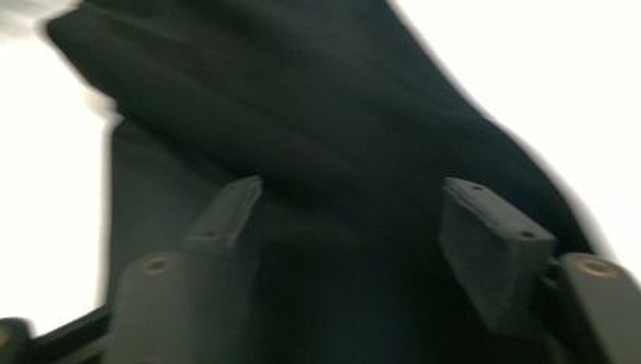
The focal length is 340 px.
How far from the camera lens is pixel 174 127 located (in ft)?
0.547

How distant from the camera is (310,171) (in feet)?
0.469

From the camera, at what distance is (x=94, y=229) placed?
0.159m

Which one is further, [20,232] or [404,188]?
[20,232]

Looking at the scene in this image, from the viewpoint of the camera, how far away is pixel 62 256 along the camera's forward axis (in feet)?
0.507

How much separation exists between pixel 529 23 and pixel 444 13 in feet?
0.154

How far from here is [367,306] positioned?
0.358 feet

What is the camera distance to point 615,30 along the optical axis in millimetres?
176

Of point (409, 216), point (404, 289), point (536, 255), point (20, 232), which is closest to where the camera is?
point (536, 255)

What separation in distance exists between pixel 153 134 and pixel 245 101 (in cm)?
5.0

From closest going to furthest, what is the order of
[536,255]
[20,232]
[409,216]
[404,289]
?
[536,255]
[404,289]
[409,216]
[20,232]

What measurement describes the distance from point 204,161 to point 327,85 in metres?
0.073

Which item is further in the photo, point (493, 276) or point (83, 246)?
point (83, 246)

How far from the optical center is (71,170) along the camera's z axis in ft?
0.586

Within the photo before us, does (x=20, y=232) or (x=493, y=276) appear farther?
(x=20, y=232)

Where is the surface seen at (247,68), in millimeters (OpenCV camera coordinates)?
(-41, -63, 185)

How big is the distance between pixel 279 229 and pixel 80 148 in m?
0.130

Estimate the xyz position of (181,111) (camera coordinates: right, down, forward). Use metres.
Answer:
(-0.071, -0.036, 0.169)

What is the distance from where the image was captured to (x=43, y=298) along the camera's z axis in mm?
146

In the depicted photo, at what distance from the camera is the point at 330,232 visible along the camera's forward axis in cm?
13.3

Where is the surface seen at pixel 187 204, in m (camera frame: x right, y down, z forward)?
(-0.058, 0.010, 0.146)

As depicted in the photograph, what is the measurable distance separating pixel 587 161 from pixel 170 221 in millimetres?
183

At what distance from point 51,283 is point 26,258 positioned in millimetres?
21
